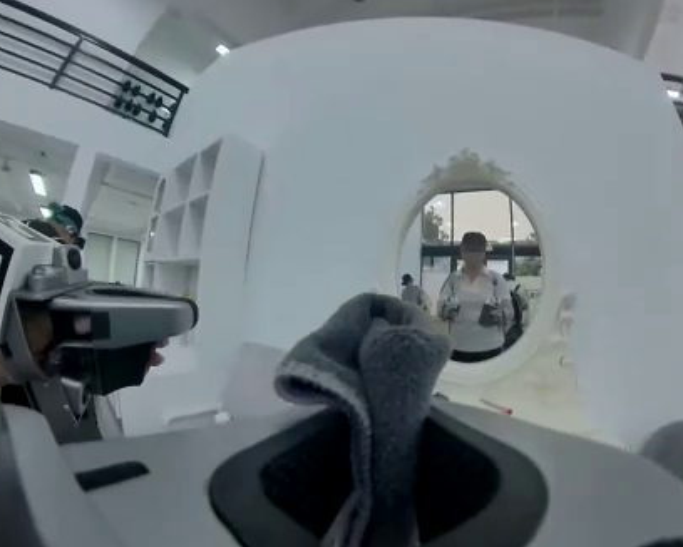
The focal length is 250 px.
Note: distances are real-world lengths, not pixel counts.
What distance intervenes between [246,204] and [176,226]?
63.1 cm

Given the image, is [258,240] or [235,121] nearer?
[258,240]

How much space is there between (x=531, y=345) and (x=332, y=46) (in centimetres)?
179.5

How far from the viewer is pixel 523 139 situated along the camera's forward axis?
61.5 cm

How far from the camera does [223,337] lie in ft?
3.884

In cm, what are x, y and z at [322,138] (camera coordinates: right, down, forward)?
(-10.3, -63.2, 111.4)

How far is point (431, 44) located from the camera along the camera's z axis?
0.848 m

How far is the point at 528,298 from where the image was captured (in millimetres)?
603

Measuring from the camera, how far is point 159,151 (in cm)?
255.6

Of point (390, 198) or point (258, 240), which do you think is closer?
point (390, 198)

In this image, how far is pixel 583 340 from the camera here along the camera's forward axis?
473mm

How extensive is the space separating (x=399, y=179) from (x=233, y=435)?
2.954 feet

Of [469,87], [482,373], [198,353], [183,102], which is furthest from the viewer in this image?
[183,102]

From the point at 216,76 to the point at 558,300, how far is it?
3271mm

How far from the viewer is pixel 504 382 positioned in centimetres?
57.3

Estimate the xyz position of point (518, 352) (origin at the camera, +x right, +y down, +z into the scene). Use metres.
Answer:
(0.476, 0.220, 0.571)

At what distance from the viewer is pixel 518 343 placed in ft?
1.897

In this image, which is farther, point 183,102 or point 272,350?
point 183,102

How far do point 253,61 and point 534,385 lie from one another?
2.702 m

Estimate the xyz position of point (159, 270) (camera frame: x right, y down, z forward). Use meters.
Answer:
(-1.191, -0.023, 1.524)

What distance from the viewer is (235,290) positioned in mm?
1254

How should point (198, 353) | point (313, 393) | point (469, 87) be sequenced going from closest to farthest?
point (313, 393)
point (469, 87)
point (198, 353)

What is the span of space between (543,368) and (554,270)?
0.901ft
